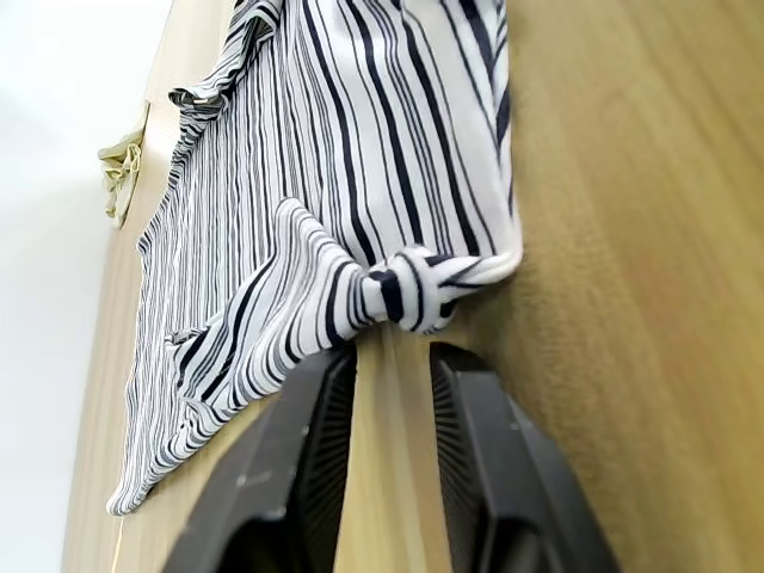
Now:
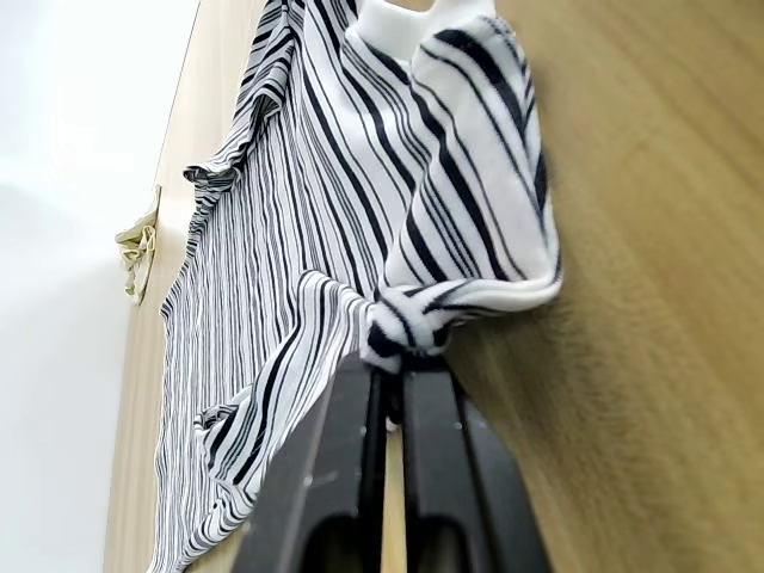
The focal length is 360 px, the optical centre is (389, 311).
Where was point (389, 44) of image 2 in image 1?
out of view
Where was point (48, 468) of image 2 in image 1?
[23, 380]
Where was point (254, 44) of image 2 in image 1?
out of view
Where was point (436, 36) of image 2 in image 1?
out of view
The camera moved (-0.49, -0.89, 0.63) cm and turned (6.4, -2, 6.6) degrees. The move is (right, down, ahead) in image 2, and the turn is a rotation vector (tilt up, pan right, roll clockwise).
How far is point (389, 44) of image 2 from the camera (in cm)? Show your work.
Match in image 1: out of view, so can't triangulate
Depth by eye ≈ 13.3 cm
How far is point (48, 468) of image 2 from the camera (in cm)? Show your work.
Match in image 1: (23, 380)
Lens distortion: small
Corrected for the turn = (23, 380) rotated by (-6.4, 2, -6.6) degrees = (48, 461)
Disparity in y = 461 - 468 = -7 px, too small to triangulate
Depth by eye ≈ 58.3 cm
